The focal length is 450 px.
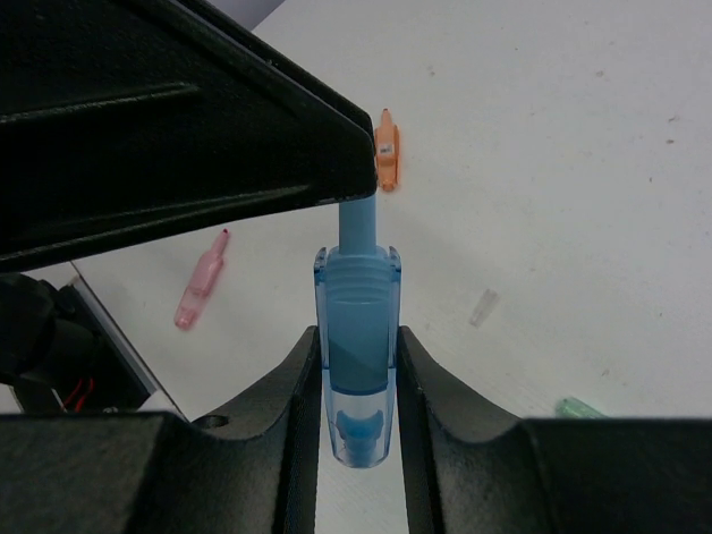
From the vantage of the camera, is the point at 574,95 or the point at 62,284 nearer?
the point at 574,95

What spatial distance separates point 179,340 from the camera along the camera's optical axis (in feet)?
1.498

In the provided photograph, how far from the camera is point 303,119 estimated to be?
8.1 centimetres

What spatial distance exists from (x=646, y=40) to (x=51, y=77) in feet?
1.866

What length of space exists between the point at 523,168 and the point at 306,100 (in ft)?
1.316

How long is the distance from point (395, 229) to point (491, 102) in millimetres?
183

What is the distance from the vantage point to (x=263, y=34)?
0.657 m

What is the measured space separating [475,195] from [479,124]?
9.2 cm

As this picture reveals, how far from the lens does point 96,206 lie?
0.273 feet

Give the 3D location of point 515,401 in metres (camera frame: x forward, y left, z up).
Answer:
(0.344, -0.125, -0.106)

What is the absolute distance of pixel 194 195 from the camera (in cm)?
8.4

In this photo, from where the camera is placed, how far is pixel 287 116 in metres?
0.081

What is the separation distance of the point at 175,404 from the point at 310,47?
0.484m

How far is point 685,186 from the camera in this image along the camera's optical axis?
0.383m

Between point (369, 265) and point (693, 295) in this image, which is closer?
point (369, 265)

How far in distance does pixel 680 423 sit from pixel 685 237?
0.415m

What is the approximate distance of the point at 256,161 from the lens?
0.083m

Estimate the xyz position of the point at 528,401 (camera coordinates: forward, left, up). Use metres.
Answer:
(0.341, -0.135, -0.105)

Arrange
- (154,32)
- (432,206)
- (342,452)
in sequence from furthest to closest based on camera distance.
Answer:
1. (432,206)
2. (342,452)
3. (154,32)

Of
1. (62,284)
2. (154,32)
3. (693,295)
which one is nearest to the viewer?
(154,32)

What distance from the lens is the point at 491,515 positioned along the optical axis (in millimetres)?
48

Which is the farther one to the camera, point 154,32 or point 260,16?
point 260,16

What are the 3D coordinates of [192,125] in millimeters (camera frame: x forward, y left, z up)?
(80, 29, 25)
